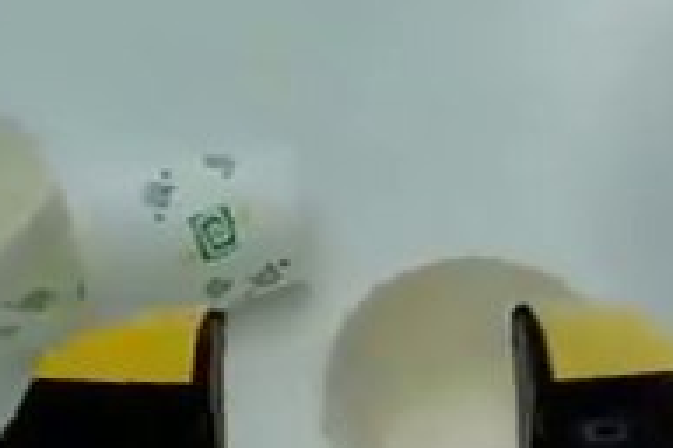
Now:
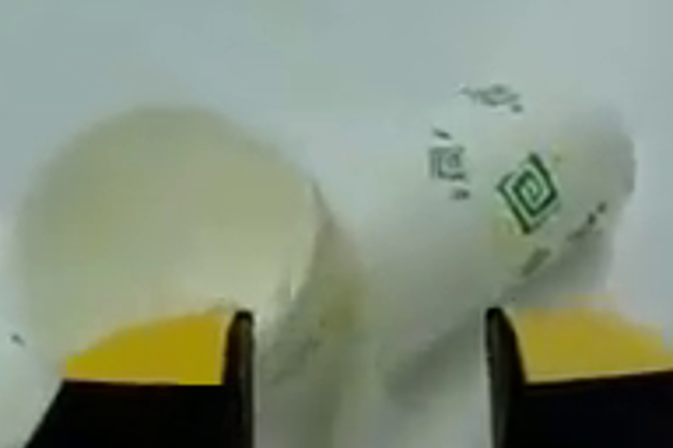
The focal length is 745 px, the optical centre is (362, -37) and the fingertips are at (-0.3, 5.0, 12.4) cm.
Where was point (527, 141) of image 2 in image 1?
[223, 195]
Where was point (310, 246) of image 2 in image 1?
[39, 216]
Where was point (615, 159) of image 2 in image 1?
[300, 228]
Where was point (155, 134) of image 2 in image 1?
out of view
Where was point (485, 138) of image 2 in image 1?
[193, 185]
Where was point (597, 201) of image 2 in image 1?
[279, 255]
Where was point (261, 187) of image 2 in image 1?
[19, 178]
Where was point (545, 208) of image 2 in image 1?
[225, 246]
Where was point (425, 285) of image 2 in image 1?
[120, 275]
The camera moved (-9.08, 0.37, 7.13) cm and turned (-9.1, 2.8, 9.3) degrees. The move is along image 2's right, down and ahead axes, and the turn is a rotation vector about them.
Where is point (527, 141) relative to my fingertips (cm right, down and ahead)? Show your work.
Same point in image 1: (223, 195)
Lens distortion: small
Corrected for the turn = (223, 195) rotated by (9.1, -2.8, -9.3) degrees = (220, 94)
Disparity in x = 220 - 527 = -307 px
Pixels from centre = 220 - 362 = -142 px
Depth = (focal length * move right - pixels from centre * move ahead) / disparity = (745 * (-9.08) - (-142) * 7.13) / (-307) = (-6764.6 - (-1012.46)) / (-307) = -5752.14 / (-307) = 18.7 cm
Right of the camera ≈ 4.3 cm
Down from the camera ≈ 4.6 cm
From the fingertips = (right, down, depth) - fingertips = (4.3, 4.6, 18.7) - (-0.3, 5.0, 12.4) = (4.6, -0.4, 6.3) cm
Between the fingers? no
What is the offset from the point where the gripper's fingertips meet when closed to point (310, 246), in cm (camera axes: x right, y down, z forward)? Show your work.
Same point in image 1: (39, 216)
Lens distortion: too large to triangulate
Depth ≈ 14.6 cm
Right of the camera ≈ -1.1 cm
Down from the camera ≈ 5.9 cm
From the fingertips = (right, down, depth) - fingertips = (-1.1, 5.9, 14.6) - (-0.3, 5.0, 12.4) = (-0.8, 0.9, 2.2) cm
Between the fingers? no
